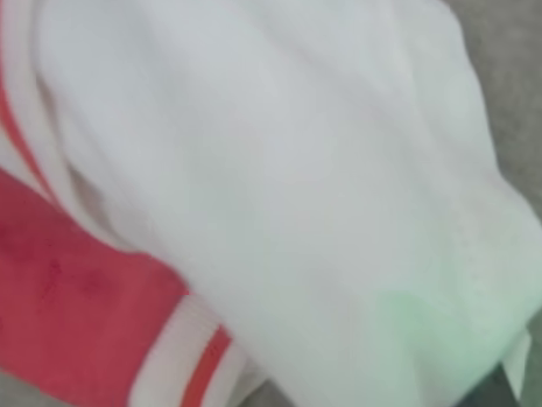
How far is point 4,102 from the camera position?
83 millimetres

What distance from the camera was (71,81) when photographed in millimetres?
81

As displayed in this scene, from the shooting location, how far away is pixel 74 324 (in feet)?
0.394

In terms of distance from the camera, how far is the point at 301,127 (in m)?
0.076

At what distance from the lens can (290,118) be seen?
7.7cm

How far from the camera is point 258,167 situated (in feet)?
0.258
